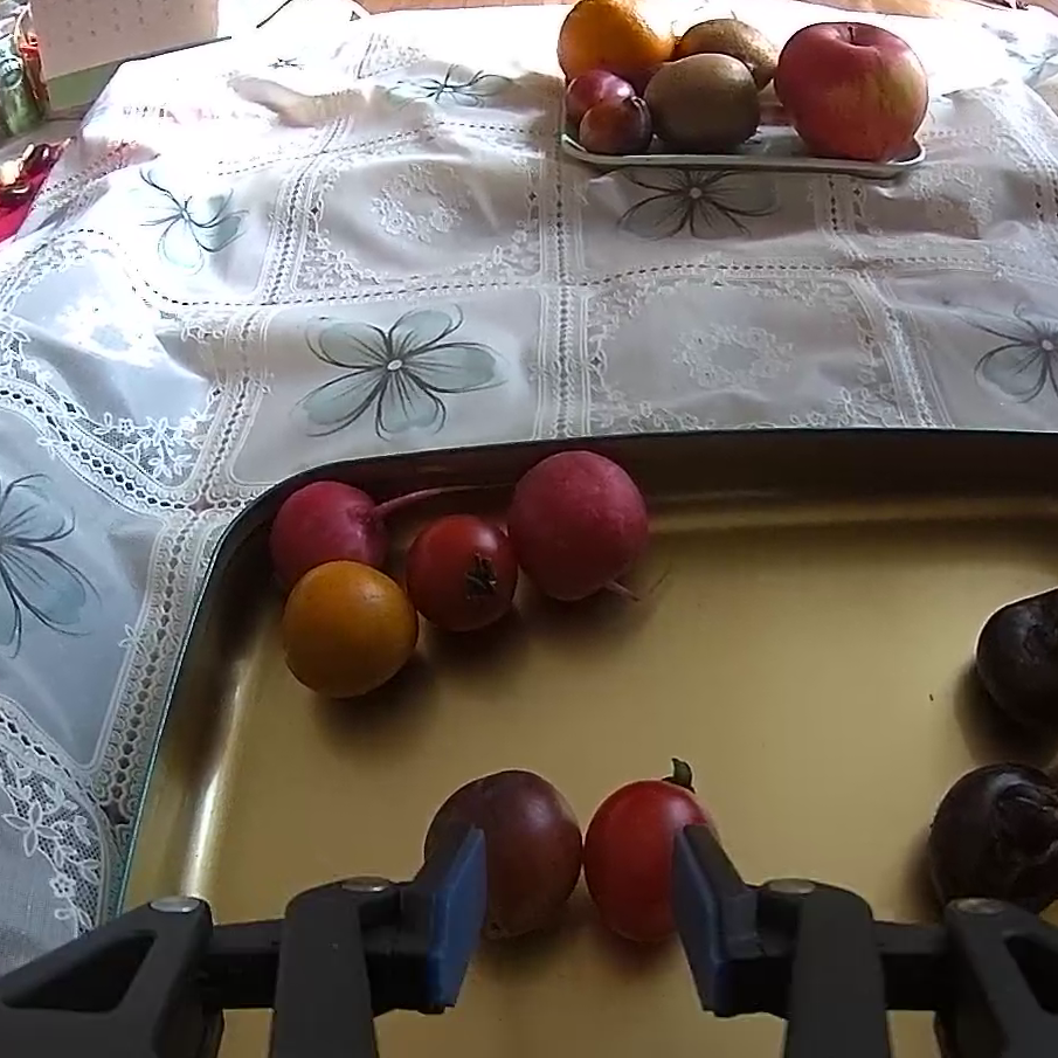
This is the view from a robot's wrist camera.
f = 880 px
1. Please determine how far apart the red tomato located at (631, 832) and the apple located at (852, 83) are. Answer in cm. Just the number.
35.3
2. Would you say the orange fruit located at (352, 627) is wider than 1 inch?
Yes.
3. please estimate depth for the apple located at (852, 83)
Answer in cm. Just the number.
33.3
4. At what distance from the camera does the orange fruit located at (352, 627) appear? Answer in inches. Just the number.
9.0
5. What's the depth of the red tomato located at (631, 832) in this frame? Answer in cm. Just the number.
19.3
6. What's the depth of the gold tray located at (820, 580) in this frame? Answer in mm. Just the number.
264
